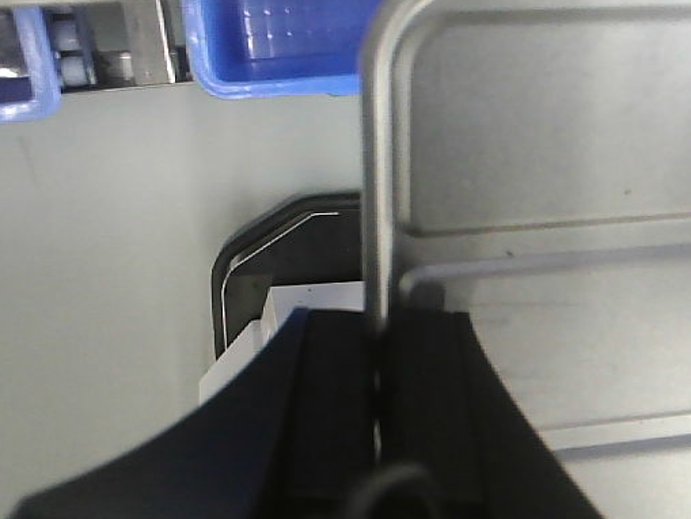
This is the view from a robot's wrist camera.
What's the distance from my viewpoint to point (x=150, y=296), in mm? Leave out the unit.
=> 1032
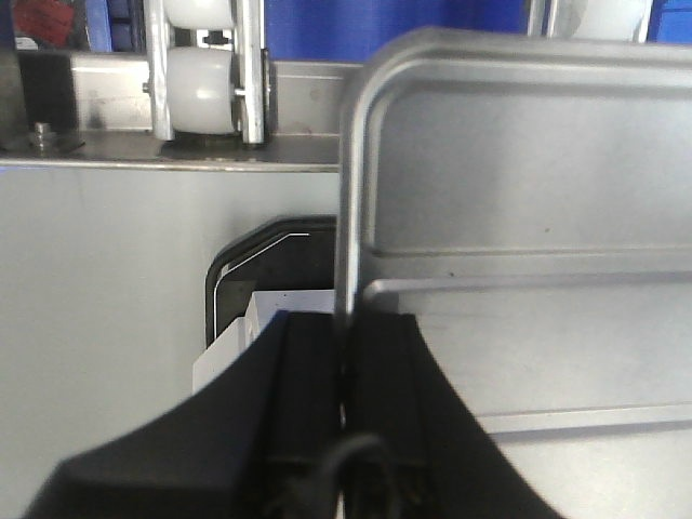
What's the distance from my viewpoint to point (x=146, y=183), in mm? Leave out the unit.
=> 893
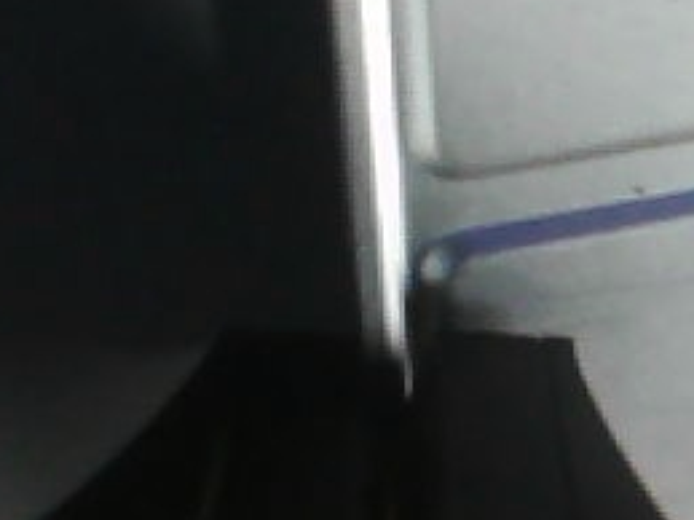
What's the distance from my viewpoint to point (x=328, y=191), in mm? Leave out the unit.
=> 125
